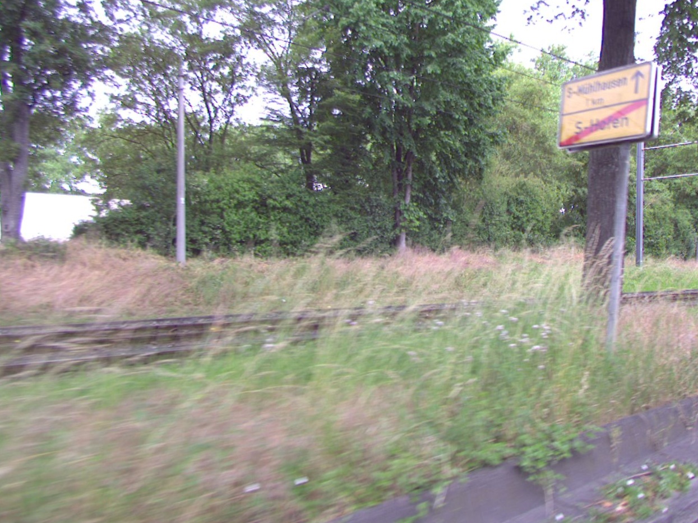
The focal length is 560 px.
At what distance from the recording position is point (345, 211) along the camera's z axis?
1983 centimetres

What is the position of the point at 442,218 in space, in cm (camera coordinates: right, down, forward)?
(393, -176, 2289)

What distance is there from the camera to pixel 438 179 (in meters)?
20.4

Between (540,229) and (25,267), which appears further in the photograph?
(540,229)

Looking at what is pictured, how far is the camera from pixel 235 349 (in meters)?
9.39

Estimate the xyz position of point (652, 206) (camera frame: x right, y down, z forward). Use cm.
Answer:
(1908, -333, 3311)

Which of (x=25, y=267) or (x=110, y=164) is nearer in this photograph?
(x=25, y=267)

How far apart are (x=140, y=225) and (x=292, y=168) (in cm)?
488

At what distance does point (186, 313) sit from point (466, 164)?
13.7 m

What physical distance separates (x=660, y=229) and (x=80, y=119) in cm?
3136

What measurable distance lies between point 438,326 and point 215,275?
12168 millimetres

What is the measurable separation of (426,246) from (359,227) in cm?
343

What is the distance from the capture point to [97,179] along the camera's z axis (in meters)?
21.4

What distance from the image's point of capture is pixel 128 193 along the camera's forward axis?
55.3 ft

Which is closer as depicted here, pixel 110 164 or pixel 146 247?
pixel 146 247

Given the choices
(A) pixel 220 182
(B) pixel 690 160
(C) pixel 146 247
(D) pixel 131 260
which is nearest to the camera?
(D) pixel 131 260

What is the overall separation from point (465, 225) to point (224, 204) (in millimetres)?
10670

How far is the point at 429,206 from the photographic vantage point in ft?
74.4

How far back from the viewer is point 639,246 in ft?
95.1

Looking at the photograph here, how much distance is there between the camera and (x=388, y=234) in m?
20.7

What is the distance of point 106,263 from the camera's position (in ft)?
49.5

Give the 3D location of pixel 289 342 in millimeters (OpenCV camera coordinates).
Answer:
(-1016, 1371, 9942)

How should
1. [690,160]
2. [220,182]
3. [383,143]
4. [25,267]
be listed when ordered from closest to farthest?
[25,267]
[220,182]
[383,143]
[690,160]
